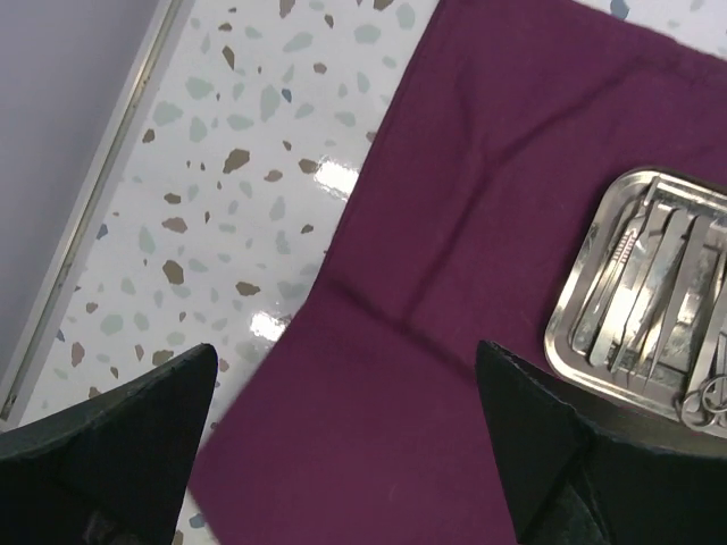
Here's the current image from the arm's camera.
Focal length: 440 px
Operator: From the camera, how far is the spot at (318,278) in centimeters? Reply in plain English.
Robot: That's 34.1 cm.
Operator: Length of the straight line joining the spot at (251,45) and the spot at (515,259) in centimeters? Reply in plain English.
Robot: Around 25.6 cm.
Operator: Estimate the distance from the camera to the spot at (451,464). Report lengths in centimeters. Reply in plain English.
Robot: Maybe 34.1 cm.
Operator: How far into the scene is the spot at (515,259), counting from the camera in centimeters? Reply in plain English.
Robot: About 32.6 cm.
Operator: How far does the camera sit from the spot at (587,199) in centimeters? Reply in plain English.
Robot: 31.8 cm or so.
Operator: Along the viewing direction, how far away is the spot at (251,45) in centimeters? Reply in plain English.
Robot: About 33.4 cm.
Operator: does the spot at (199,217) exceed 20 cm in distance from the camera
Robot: Yes
